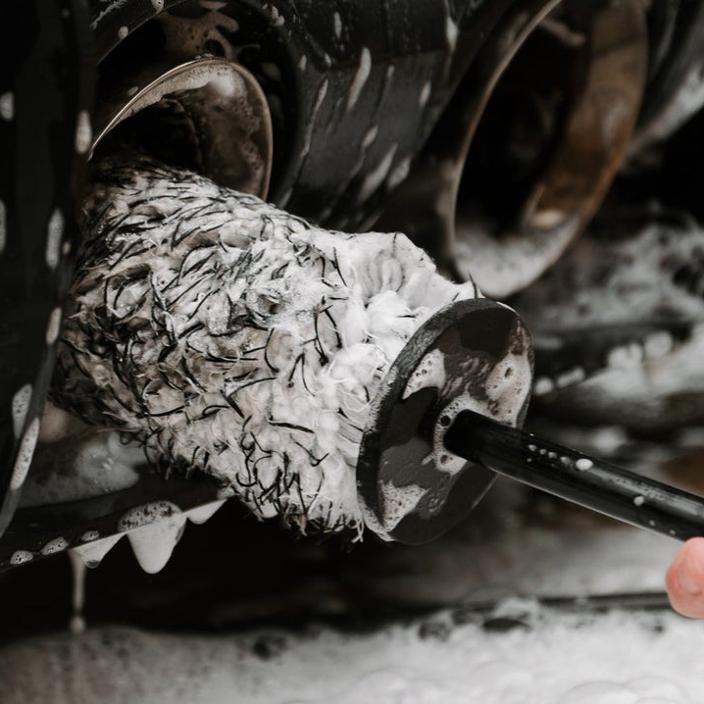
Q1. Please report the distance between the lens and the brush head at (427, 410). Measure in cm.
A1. ~75.5 cm.

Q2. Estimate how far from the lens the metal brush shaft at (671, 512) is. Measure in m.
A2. ~0.709 m.

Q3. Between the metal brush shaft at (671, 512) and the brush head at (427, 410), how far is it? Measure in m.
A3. ~0.076 m.

